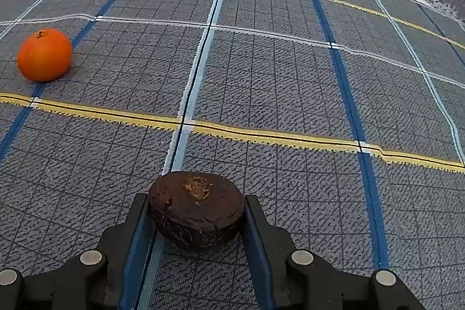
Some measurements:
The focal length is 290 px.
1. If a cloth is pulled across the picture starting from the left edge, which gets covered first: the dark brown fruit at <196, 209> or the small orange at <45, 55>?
The small orange
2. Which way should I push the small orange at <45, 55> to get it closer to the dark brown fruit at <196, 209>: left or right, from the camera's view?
Right
